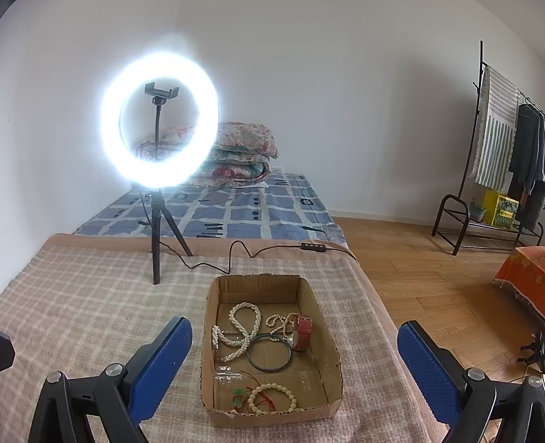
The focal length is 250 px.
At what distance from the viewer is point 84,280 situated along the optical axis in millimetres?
464

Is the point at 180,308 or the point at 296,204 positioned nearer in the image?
the point at 180,308

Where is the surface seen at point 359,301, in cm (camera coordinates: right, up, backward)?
(17.8, -16.2, -46.7)

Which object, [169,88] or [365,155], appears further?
[365,155]

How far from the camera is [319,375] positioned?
12.10 inches

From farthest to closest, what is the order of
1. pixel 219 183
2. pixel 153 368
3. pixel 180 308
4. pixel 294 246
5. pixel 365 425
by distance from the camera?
pixel 219 183 > pixel 294 246 > pixel 180 308 > pixel 365 425 > pixel 153 368

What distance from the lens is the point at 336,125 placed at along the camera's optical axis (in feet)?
5.315

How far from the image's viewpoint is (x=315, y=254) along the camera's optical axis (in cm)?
65.8

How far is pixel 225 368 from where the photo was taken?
0.315 m

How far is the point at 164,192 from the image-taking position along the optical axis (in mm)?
1152

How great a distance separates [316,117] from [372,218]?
3.011 feet

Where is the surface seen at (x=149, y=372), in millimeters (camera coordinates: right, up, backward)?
(-46, -52, -69)

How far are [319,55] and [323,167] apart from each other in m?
0.834

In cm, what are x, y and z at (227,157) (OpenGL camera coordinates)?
(-22.8, 32.3, -120.4)

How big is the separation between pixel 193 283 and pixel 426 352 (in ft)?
1.646

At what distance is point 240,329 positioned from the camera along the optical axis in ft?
1.233

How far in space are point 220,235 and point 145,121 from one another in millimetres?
1026

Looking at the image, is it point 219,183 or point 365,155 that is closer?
point 219,183

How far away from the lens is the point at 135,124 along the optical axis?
45.29 inches

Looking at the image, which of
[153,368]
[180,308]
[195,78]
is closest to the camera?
[153,368]

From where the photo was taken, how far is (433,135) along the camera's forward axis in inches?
63.51

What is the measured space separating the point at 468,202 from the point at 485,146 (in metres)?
0.567

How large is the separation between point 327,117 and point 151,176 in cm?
143.6
